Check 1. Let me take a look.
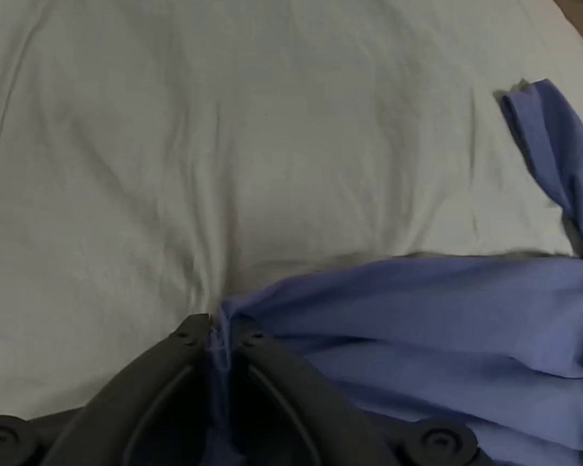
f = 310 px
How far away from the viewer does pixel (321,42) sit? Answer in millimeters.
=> That's 148 millimeters.
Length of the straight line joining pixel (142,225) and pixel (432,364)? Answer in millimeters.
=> Looks like 137 millimeters.
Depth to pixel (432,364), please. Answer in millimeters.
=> I'd say 124 millimeters.
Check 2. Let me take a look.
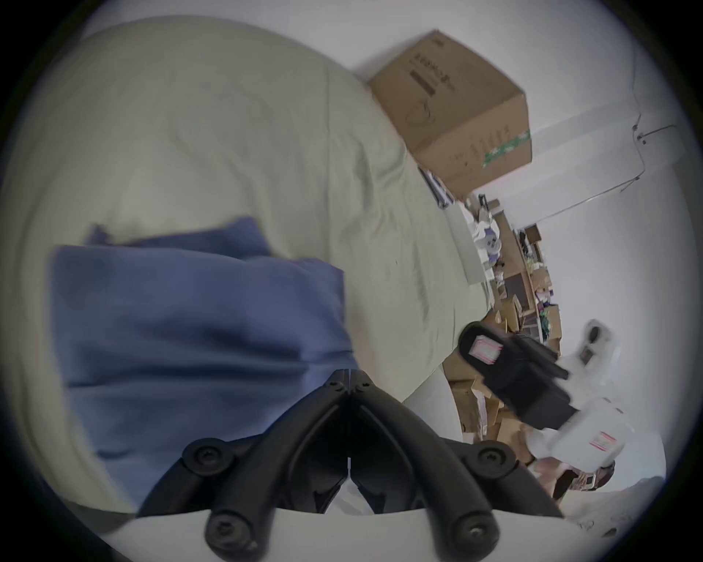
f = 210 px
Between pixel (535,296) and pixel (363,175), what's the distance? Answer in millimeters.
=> approx 2498 millimeters
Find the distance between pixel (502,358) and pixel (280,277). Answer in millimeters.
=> Approximately 186 millimeters.
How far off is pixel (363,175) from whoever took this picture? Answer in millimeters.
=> The depth is 328 millimeters.
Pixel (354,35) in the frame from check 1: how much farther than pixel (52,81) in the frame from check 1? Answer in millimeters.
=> Around 52 millimeters, I think.
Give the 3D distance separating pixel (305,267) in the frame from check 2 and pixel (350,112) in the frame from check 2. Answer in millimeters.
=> Around 455 millimeters, point to point.
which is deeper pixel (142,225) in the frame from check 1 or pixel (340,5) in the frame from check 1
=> Pixel (340,5) in the frame from check 1 is further away.
